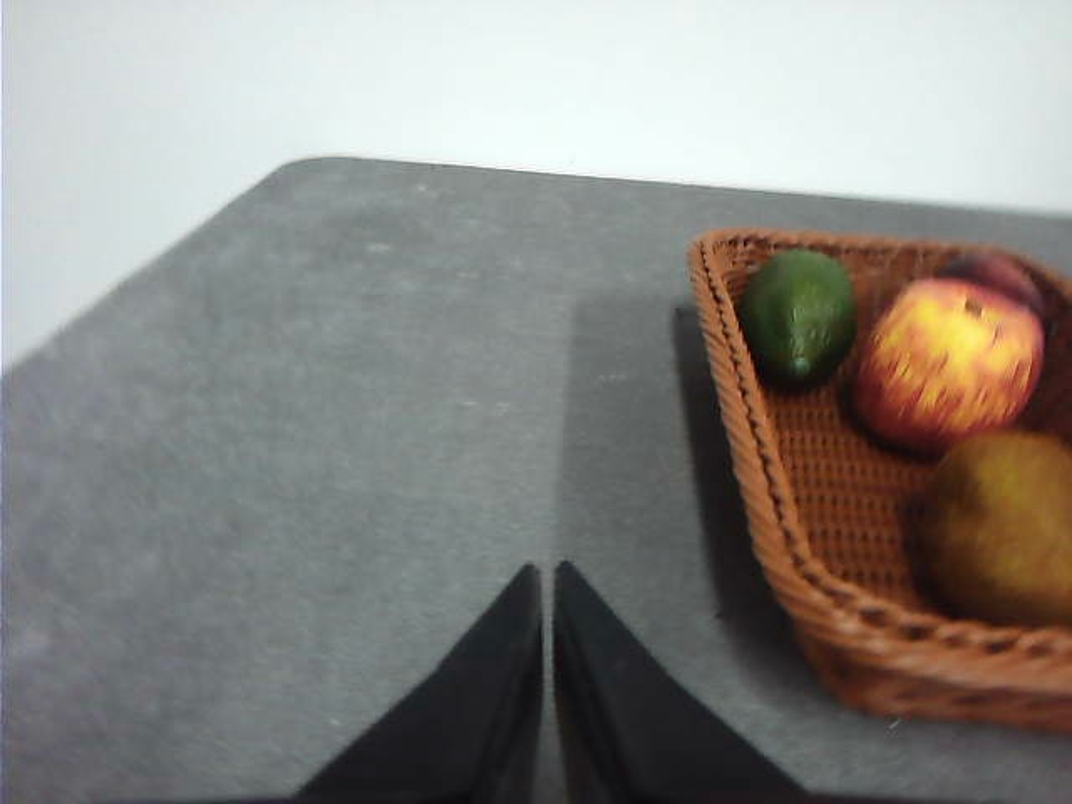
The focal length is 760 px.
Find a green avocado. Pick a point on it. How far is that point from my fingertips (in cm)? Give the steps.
Where the fingertips would meet: at (554, 585), depth ≈ 12.3 cm
Green avocado: at (799, 314), depth ≈ 35.7 cm
Forward = object depth − fingertip depth = 35.7 − 12.3 = 23.4 cm
Right of the fingertips ≈ 11.7 cm
Down from the fingertips ≈ -7.1 cm
Total distance = √(forward² + right² + down²) = √(23.4² + 11.7² + (-7.1)²) = 27.1 cm
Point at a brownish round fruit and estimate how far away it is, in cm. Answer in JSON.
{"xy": [1000, 528], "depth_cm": 24.3}
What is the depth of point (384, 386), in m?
0.381
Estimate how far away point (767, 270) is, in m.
0.385
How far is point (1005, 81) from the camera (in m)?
0.656
